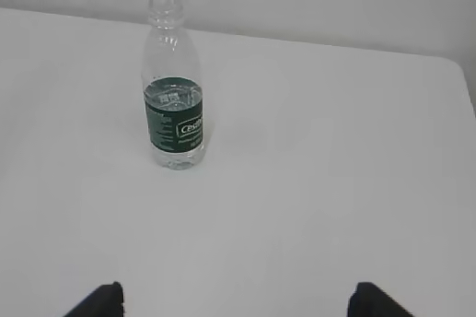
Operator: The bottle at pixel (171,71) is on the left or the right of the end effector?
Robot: left
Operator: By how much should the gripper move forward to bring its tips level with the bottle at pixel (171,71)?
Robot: 0.338 m
